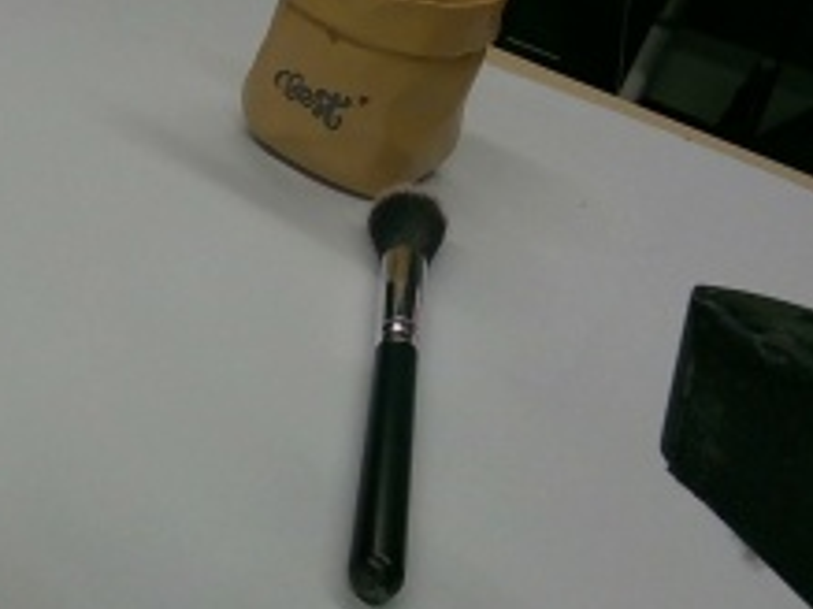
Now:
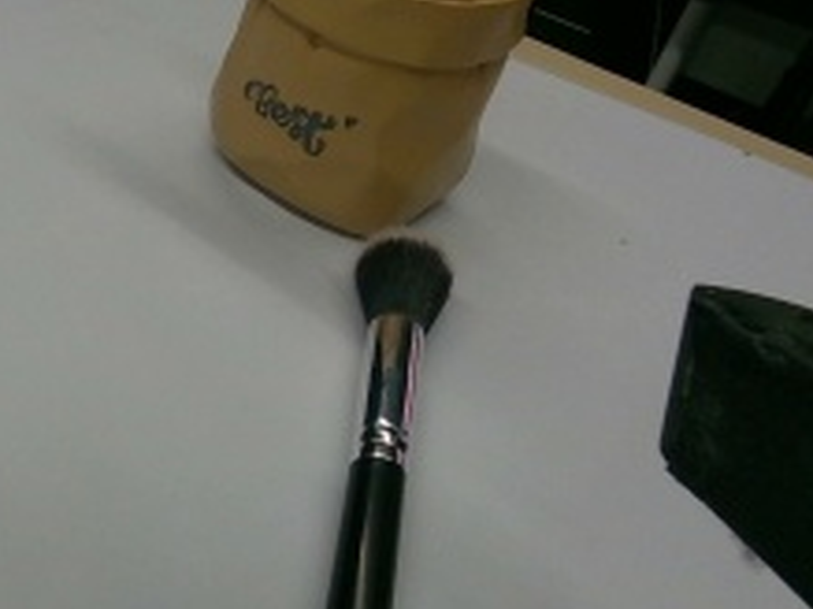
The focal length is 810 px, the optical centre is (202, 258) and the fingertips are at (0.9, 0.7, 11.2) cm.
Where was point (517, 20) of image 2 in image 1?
[493, 21]
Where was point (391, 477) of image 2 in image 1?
[407, 360]
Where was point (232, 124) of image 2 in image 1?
[263, 108]
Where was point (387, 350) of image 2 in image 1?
[399, 273]
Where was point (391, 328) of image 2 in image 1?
[401, 257]
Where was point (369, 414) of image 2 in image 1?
[386, 319]
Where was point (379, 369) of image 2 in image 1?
[393, 285]
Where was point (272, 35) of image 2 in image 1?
[299, 33]
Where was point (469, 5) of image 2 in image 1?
[456, 7]
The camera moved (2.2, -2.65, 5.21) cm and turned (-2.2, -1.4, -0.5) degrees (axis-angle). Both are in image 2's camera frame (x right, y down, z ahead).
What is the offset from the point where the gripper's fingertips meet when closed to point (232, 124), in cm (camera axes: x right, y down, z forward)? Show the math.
Same point in image 1: (263, 108)
Lens distortion: small
Without the rotation = (263, 108) rotated by (2.2, 1.4, 0.5) degrees = (285, 76)
Shift in x = 285 - 232 = 53 px
Pixels from centre = 285 - 202 = 83 px
Depth = (focal length * move right - pixels from centre * move ahead) / shift = (810 * 2.2 - 83 * 5.21) / 53 = (1782 - 432.43) / 53 = 1349.57 / 53 = 25.5 cm
Right of the camera = (x - centre x) * depth / focal length = (232 - 202) * 25.5 / 810 = 0.9 cm
Down from the camera = (y - centre y) * depth / focal length = (124 - 258) * 25.5 / 810 = -4.2 cm
Offset = (right, down, depth) - fingertips = (0.9, -4.2, 25.5) - (0.9, 0.7, 11.2) = (0.0, -4.9, 14.3) cm
Between the fingers? no
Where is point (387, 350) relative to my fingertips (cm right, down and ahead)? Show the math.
Same point in image 1: (399, 273)
Lens distortion: small
Without the rotation = (399, 273) rotated by (2.2, 1.4, 0.5) degrees = (420, 244)
Shift in y = 244 - 350 = -106 px
Pixels from centre = 244 - 258 = -14 px
Depth = (focal length * move down - pixels from centre * move ahead) / shift = (810 * (-2.65) - (-14) * 5.21) / (-106) = (-2146.5 - (-72.94)) / (-106) = -2073.56 / (-106) = 19.6 cm
Right of the camera = (x - centre x) * depth / focal length = (387 - 202) * 19.6 / 810 = 4.5 cm
Down from the camera = (y - centre y) * depth / focal length = (350 - 258) * 19.6 / 810 = 2.2 cm
Offset = (right, down, depth) - fingertips = (4.5, 2.2, 19.6) - (0.9, 0.7, 11.2) = (3.6, 1.5, 8.4) cm
Between the fingers? no
